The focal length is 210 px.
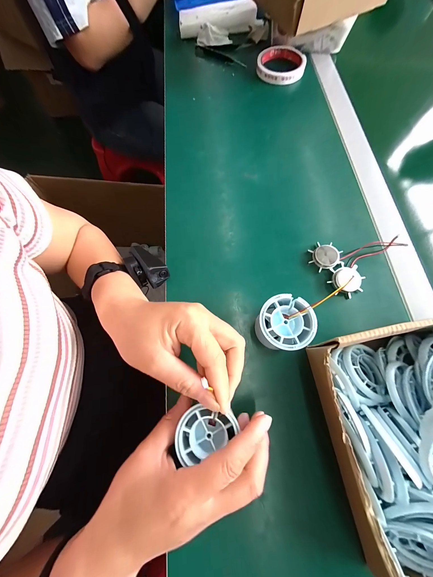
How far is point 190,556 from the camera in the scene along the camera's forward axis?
0.923 ft

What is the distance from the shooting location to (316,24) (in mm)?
340

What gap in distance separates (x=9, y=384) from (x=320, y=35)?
706mm

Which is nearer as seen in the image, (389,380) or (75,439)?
(389,380)

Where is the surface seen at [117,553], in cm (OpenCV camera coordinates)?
(-6.8, 18.4, 14.5)

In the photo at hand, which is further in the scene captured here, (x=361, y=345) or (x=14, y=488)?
(x=361, y=345)

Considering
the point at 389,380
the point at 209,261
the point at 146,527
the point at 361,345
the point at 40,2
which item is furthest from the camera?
the point at 40,2

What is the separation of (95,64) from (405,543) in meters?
0.898

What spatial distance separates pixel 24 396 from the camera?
173mm

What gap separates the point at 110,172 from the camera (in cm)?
86.9

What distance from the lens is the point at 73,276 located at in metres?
0.299

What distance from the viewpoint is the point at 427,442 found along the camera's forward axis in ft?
0.495

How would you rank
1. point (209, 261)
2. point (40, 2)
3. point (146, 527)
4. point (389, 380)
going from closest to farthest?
1. point (146, 527)
2. point (389, 380)
3. point (209, 261)
4. point (40, 2)

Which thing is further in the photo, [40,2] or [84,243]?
[40,2]

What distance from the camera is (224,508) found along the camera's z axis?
154mm

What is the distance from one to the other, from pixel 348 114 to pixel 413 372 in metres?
0.644

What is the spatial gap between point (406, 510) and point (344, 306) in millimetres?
183

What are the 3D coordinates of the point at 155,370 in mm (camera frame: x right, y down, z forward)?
(-48, 65, 166)

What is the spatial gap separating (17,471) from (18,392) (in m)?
0.059

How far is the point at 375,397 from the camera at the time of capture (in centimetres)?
19.5

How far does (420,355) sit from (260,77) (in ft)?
1.768

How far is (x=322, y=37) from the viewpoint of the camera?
15.84 inches

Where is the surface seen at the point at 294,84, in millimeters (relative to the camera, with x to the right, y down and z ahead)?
(153, -397, 408)
